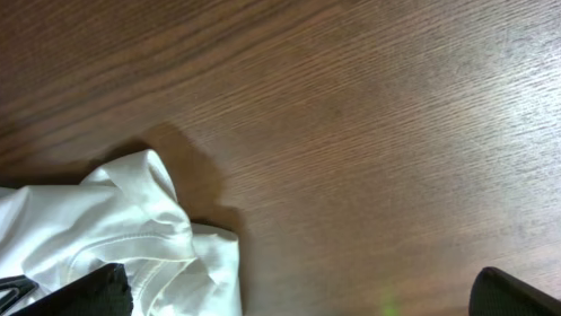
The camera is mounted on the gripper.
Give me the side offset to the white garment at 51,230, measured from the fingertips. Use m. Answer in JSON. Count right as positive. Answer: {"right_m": -0.178}
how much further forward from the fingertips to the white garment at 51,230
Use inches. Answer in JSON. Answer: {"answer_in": 5.4}
